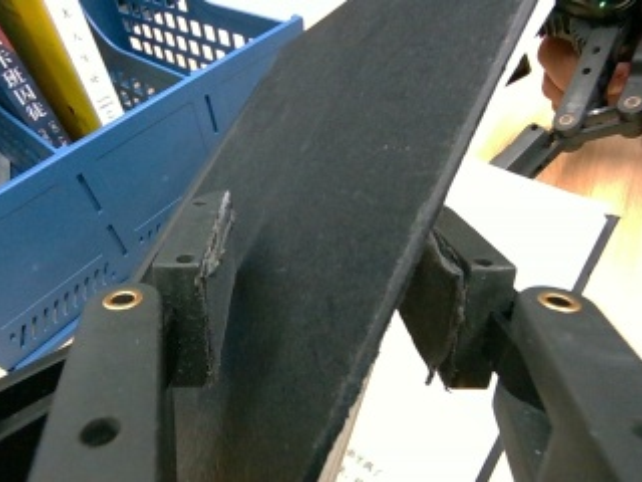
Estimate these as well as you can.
Input: Order the spot at (624, 229) and the spot at (464, 79) by distance to the camera: which is closest?
[a] the spot at (624, 229) [b] the spot at (464, 79)
Output: b
Input: Estimate the distance from the camera to the spot at (614, 177).
[a] 0.300 m [b] 0.177 m
Output: a
Input: What is the distance between the spot at (273, 272) and the spot at (295, 288), measured point to point (m)?
Output: 0.013 m
Input: does the camera sit more than 0.06 m from the spot at (273, 272)
[a] Yes [b] No
Output: a
